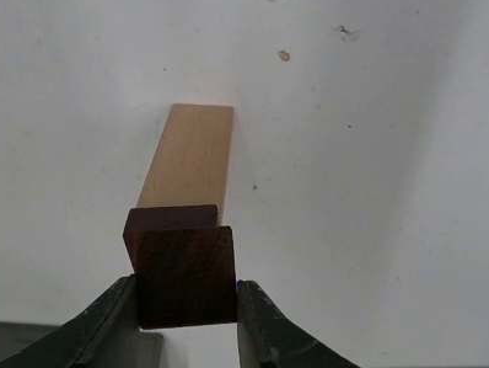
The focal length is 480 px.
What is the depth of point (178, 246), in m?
0.14
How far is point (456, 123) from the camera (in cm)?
22.6
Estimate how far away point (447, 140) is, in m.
0.23
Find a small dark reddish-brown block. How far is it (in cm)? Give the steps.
Position in the image: (184, 266)
Opposite edges: (181, 229), (188, 325)
Apparent size = √((188 - 181)² + (325 - 229)²) = 96 px
Physical size ≈ 2.9 cm
Depth = focal length · physical size / apparent size = 480 · 2.9 / 96 = 14.5 cm
